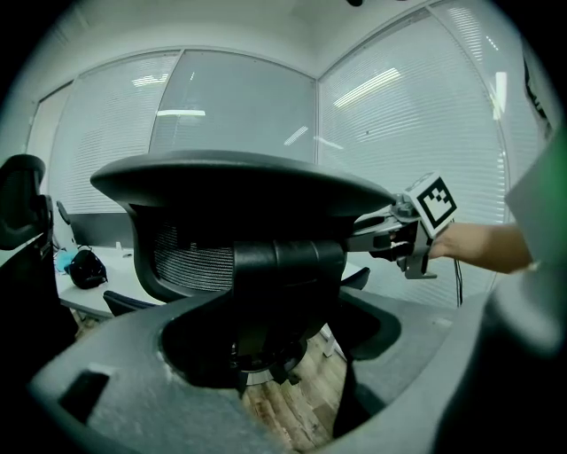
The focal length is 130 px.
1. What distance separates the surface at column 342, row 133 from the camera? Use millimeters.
792 mm.
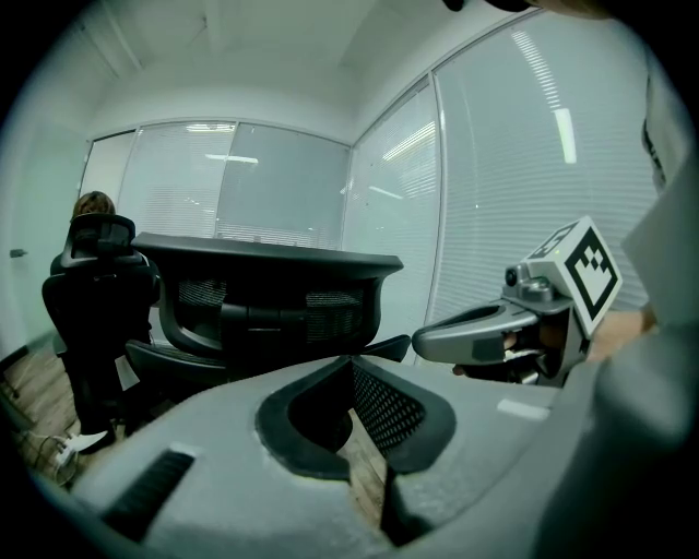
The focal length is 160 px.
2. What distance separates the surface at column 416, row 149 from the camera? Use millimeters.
793 mm.
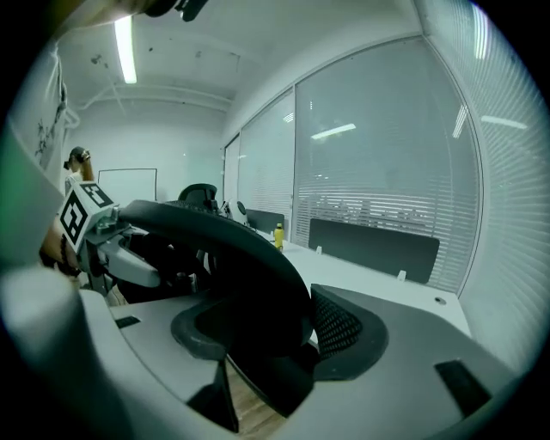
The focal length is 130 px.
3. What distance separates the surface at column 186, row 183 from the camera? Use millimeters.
2417 mm.
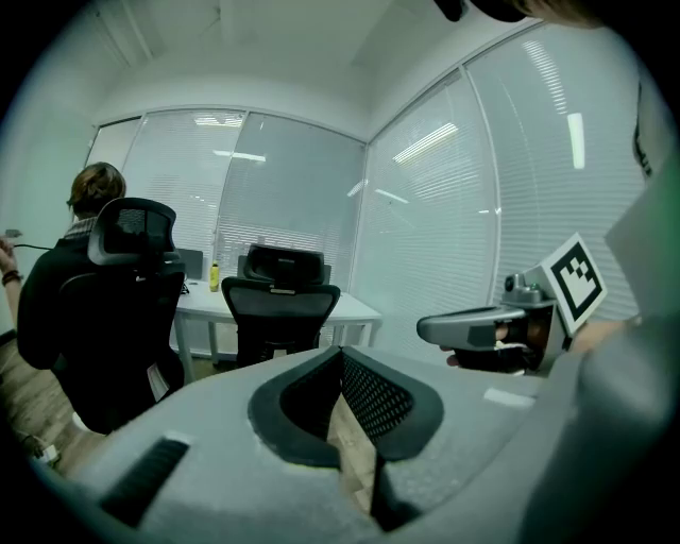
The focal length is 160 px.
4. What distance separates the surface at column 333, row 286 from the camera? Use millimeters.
716 mm.
